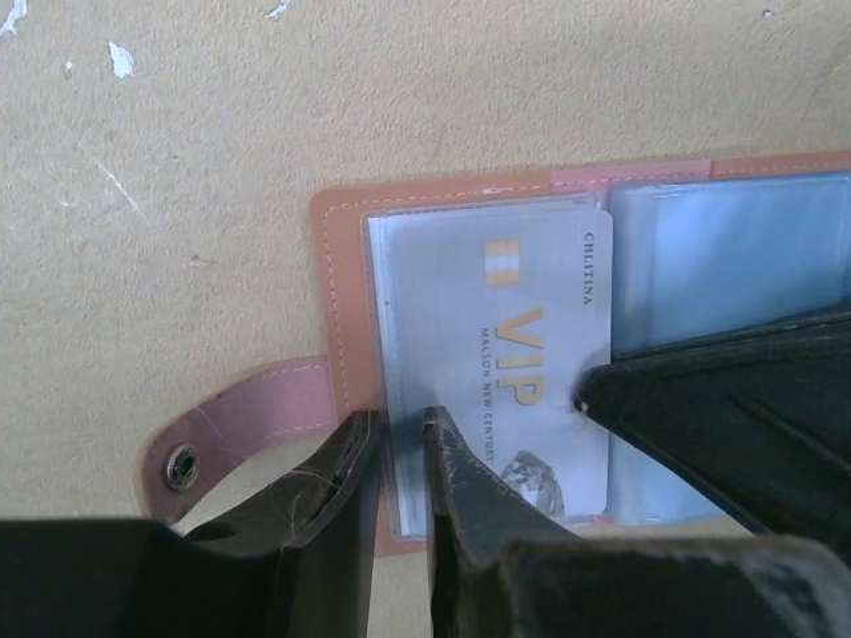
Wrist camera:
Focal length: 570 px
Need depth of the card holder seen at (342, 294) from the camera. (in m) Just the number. 0.14
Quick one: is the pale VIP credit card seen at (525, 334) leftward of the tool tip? no
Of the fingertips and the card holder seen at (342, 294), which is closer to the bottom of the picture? the fingertips
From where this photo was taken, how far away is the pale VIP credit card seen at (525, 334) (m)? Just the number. 0.15
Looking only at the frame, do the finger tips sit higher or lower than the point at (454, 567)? higher
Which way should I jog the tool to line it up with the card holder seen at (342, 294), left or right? left
